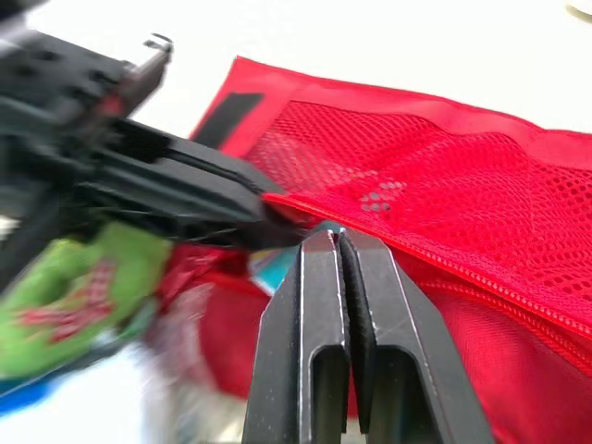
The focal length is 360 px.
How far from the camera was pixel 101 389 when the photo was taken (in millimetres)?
119

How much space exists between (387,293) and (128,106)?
11.0cm

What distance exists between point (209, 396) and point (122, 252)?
61 millimetres

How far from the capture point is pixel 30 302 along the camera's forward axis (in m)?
0.122

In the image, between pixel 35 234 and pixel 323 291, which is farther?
pixel 35 234

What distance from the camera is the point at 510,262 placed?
120mm

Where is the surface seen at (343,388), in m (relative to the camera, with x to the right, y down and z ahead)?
(0.007, 0.028, 0.060)

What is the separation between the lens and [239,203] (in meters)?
0.115

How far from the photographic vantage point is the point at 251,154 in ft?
0.569

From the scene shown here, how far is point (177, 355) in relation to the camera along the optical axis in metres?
0.131

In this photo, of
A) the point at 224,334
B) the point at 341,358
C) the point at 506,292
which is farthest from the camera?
the point at 224,334

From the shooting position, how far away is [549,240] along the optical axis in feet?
0.427

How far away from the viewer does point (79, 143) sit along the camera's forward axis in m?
0.105

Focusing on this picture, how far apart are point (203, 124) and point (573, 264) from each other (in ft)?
0.568

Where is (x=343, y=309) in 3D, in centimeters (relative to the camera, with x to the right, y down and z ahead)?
(0.8, 1.5, 6.4)

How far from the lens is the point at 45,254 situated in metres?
0.113

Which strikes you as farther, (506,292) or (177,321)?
(177,321)

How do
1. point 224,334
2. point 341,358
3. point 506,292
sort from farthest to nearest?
point 224,334 > point 506,292 > point 341,358

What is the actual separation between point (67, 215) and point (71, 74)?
0.044 m

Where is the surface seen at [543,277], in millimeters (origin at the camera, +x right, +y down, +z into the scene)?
(80, 18, 116)

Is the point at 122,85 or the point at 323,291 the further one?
the point at 122,85

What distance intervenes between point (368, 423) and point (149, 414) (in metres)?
0.086

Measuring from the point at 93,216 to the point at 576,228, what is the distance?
17.8 cm
